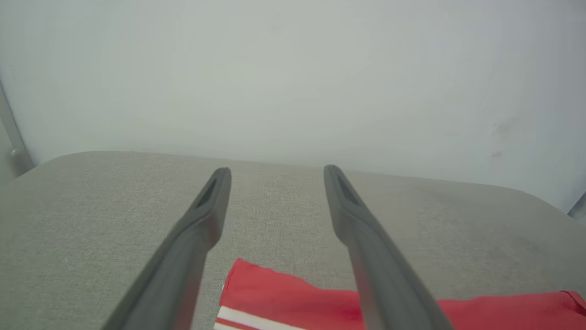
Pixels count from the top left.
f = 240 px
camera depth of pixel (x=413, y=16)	21.0 in
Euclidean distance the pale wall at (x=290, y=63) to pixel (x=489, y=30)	19.9 in
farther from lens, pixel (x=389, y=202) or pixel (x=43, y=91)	pixel (x=43, y=91)
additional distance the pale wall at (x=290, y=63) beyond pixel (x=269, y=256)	10.9 in
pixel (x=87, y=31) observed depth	19.3 in
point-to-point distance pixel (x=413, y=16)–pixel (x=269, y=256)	23.9 in
